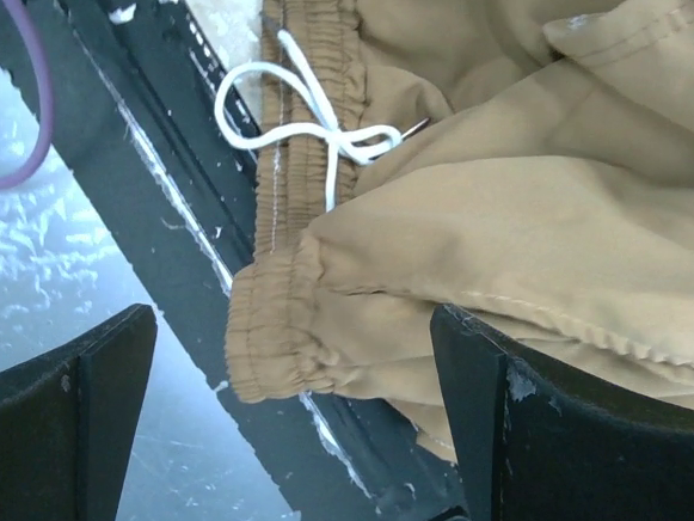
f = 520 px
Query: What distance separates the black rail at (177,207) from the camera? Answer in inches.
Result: 12 inches
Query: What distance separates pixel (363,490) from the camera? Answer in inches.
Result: 14 inches
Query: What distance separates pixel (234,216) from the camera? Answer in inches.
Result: 12 inches
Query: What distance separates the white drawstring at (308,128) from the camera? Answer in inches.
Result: 10 inches
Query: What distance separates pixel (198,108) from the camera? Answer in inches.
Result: 12 inches
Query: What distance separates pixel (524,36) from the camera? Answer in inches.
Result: 10 inches
